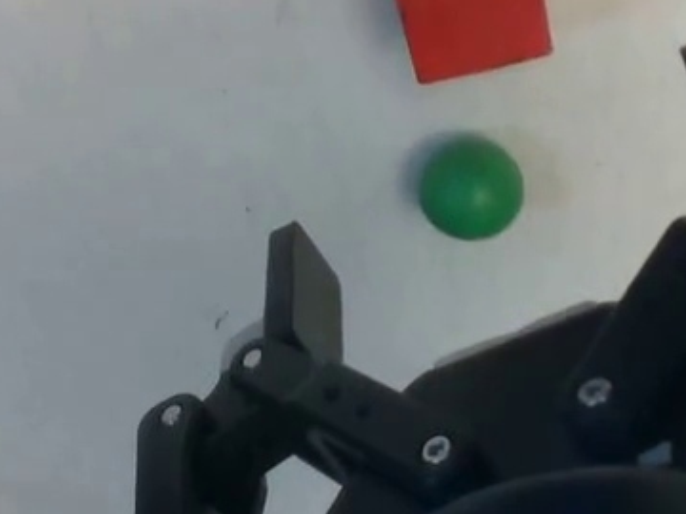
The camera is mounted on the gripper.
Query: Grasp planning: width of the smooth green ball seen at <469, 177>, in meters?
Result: roughly 0.042 meters
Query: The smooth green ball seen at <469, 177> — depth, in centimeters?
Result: Estimated at 47.0 centimeters.
